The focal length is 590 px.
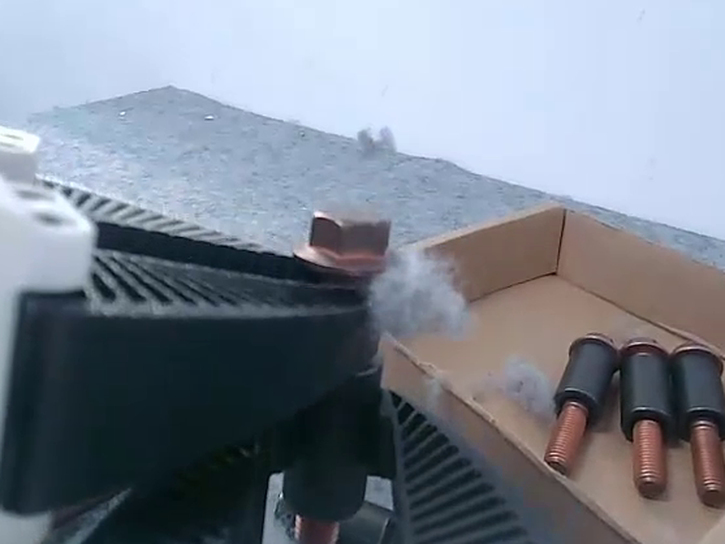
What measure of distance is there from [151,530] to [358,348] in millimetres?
40

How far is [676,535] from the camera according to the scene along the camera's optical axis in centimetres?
18.0

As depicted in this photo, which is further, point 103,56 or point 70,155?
point 103,56

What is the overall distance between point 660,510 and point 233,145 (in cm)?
42.4

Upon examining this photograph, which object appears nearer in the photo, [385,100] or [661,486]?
[661,486]

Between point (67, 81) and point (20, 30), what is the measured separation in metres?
0.119

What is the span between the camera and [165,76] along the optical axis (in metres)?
0.669

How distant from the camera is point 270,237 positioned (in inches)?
13.87

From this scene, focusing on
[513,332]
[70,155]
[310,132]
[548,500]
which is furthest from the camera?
[310,132]

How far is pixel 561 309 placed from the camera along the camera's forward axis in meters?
0.286

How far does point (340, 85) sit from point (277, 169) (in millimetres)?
115

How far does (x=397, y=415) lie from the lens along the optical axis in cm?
11.1

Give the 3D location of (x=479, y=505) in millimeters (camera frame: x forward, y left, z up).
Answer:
(85, -17, -34)

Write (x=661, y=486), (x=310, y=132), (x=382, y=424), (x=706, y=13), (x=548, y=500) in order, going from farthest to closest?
(x=310, y=132) → (x=706, y=13) → (x=661, y=486) → (x=548, y=500) → (x=382, y=424)

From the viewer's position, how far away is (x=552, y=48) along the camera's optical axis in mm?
398

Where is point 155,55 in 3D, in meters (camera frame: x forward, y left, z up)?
(0.665, 0.231, 0.242)

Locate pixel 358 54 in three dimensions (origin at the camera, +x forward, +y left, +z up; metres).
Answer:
(0.497, 0.003, 0.183)

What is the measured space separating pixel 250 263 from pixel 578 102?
362mm

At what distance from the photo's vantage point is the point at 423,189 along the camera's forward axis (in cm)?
42.8

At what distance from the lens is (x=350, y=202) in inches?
15.89

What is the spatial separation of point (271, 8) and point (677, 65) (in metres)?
0.347

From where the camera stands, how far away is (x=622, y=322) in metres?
0.280

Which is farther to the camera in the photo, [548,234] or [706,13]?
[706,13]
